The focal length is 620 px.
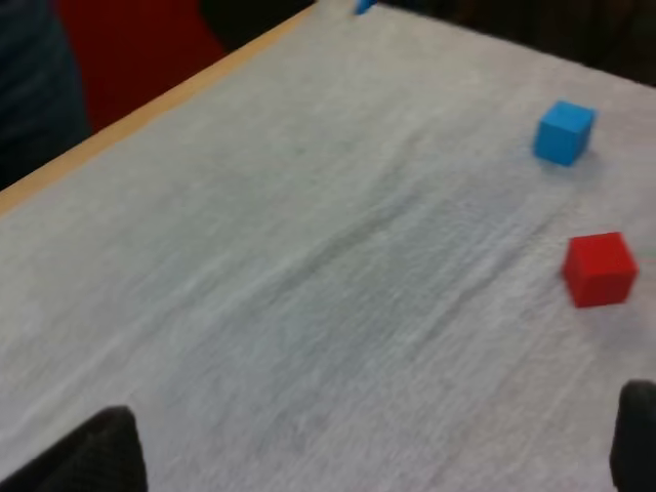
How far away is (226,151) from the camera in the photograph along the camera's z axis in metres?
0.66

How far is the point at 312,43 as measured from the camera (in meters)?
0.80

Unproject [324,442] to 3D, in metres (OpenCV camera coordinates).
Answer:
(-0.010, 0.119, 0.403)

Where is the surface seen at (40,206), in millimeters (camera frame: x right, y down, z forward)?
(-304, -51, 637)

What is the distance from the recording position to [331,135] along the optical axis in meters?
0.65

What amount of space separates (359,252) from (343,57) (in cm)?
34.0

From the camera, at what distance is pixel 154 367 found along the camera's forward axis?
1.529 feet

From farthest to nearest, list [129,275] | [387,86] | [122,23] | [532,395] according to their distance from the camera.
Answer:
1. [122,23]
2. [387,86]
3. [129,275]
4. [532,395]

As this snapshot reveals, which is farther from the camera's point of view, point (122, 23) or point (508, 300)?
point (122, 23)

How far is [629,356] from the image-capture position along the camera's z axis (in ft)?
1.36

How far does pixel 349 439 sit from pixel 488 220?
0.23 m

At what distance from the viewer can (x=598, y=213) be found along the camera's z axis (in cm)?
51.2

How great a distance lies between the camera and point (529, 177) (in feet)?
1.82

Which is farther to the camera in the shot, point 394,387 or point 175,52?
point 175,52

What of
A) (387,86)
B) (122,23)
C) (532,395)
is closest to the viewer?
(532,395)

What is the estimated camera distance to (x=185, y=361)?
46.6 cm

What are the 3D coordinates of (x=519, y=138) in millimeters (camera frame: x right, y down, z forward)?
(170, -113, 598)

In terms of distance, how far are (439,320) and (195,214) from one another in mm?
263

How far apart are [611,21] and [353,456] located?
159.0cm

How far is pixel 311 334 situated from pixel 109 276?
0.20 metres

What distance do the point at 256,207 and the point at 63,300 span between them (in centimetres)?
18.5

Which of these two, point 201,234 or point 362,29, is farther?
point 362,29

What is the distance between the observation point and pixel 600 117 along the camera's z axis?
60.2 cm
